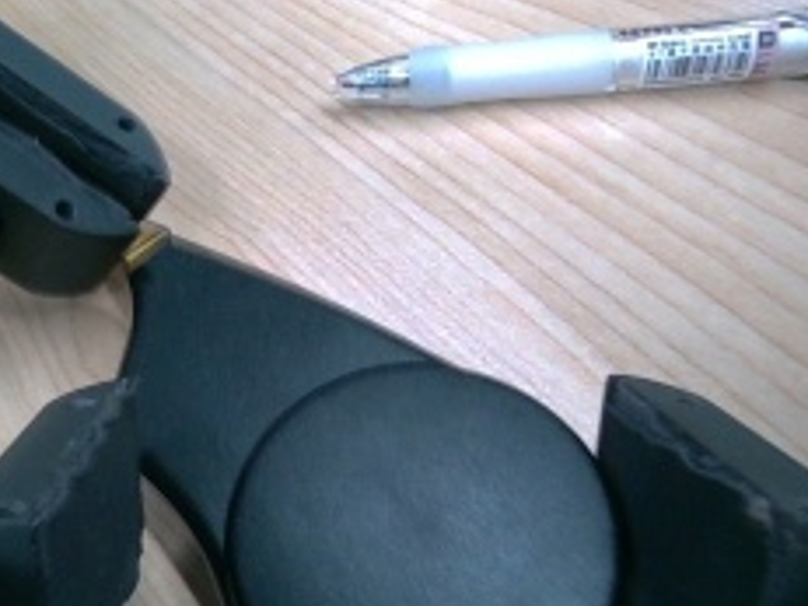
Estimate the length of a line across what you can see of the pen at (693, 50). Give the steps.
Real size ≈ 1.0 cm
Opposite edges: (691, 24), (696, 80)
Size in the image = √((696 − 691)² + (80 − 24)²) = 56 px
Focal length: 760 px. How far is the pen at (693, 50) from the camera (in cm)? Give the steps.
Distance = focal length × real size ÷ size in the image = 760 × 1.0 ÷ 56 = 13.6 cm
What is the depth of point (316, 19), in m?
0.178
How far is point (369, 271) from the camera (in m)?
0.136
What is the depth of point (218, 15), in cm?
18.4
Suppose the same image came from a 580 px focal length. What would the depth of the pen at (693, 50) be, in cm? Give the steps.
Distance = focal length × real size ÷ size in the image = 580 × 1.0 ÷ 56 = 10.4 cm
